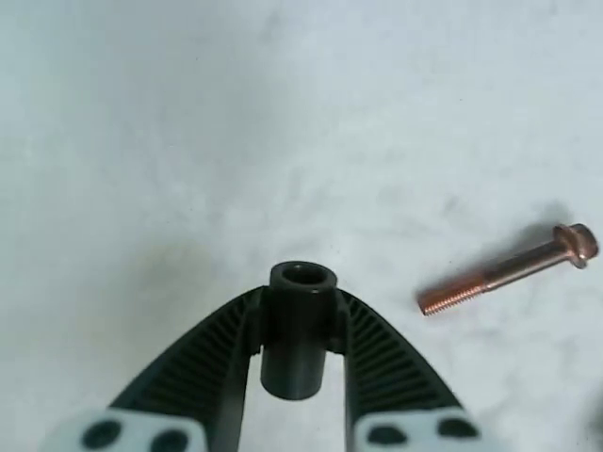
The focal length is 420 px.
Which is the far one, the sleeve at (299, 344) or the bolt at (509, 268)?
It's the bolt.

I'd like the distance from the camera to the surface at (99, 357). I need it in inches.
Its depth is about 8.3in.

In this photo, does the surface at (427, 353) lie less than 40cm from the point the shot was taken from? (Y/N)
Y.

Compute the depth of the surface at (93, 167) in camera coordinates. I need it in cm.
It's about 18.9cm away.

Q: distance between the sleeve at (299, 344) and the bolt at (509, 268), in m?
It comes to 0.101m.

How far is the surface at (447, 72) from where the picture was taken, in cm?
It's about 16.7cm away.

